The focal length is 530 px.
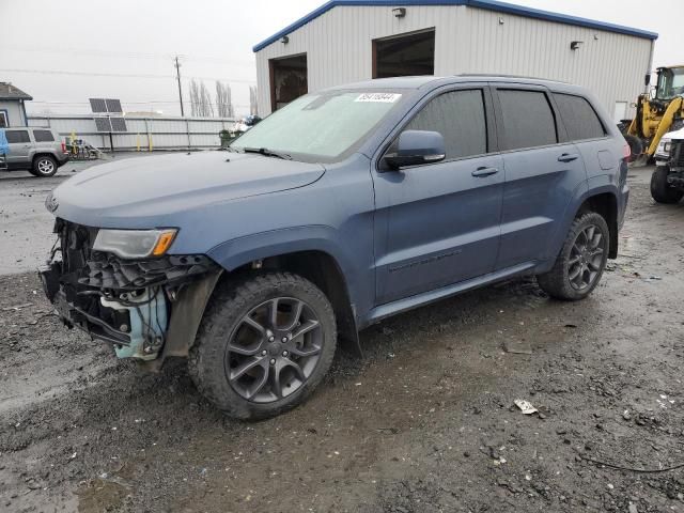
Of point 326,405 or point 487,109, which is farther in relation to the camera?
point 487,109

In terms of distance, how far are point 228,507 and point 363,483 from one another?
1.98ft

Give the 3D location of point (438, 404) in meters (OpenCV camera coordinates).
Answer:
(0.56, 0.85, 3.03)

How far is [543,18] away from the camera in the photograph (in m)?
15.6

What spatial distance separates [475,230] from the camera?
11.7 feet

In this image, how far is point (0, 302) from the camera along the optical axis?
462 centimetres

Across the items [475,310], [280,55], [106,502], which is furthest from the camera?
[280,55]

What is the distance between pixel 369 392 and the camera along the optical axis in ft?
10.4

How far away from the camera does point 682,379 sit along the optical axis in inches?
130

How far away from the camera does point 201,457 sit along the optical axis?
2.57 meters

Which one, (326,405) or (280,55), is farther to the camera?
(280,55)

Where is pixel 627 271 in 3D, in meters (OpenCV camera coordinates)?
(3.05, 0.17, 5.62)

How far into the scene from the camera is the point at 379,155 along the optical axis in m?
3.06

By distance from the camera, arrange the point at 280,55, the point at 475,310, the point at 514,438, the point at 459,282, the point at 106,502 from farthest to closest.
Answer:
the point at 280,55 > the point at 475,310 > the point at 459,282 > the point at 514,438 > the point at 106,502

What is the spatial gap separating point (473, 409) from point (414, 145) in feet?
4.99

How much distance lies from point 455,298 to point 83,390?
3015mm

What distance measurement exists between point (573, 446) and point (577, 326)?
1.71 m

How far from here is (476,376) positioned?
336 cm

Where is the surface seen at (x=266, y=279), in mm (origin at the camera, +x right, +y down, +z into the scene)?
(-390, 119, 2725)

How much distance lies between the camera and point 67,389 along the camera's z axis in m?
3.19

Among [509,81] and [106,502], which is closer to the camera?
[106,502]

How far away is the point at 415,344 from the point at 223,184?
6.29 ft

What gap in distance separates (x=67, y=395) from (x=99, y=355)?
528 millimetres
